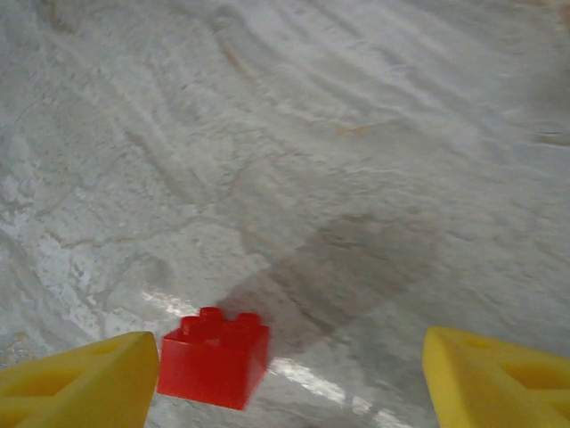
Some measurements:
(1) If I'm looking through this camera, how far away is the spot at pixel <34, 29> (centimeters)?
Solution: 17.0
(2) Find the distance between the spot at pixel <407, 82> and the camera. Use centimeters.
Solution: 13.7
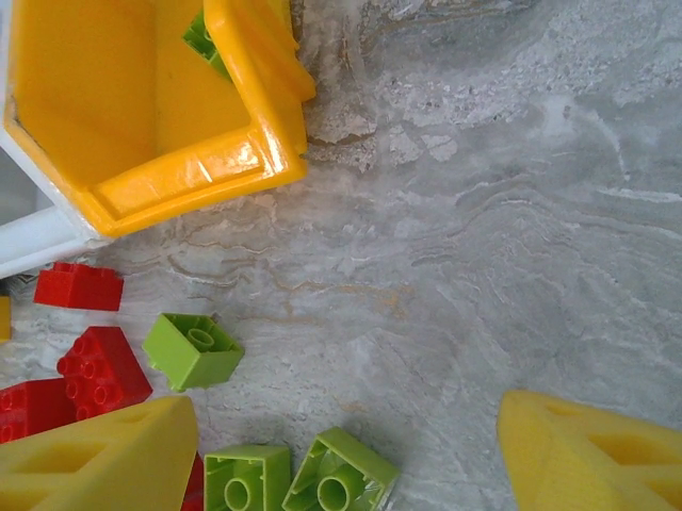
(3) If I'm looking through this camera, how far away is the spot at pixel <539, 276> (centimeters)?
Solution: 15.7
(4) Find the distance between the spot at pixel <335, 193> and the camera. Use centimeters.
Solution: 20.0
